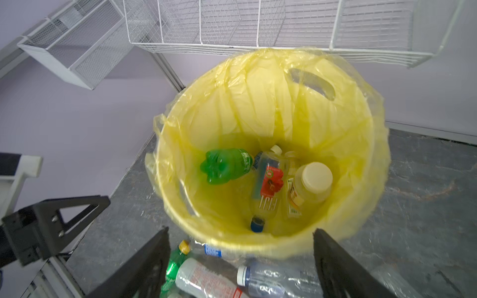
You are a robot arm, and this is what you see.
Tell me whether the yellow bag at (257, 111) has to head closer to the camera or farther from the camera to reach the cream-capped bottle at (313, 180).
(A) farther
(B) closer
B
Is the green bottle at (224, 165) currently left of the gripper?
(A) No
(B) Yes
B
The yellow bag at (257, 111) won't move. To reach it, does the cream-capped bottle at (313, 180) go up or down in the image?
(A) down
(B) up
B
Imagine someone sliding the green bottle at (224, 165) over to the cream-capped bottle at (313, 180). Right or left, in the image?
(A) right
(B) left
A
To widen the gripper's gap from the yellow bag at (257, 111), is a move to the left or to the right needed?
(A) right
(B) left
B
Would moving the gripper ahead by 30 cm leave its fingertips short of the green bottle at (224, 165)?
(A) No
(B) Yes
A
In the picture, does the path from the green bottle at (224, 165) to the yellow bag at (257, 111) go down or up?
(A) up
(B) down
A
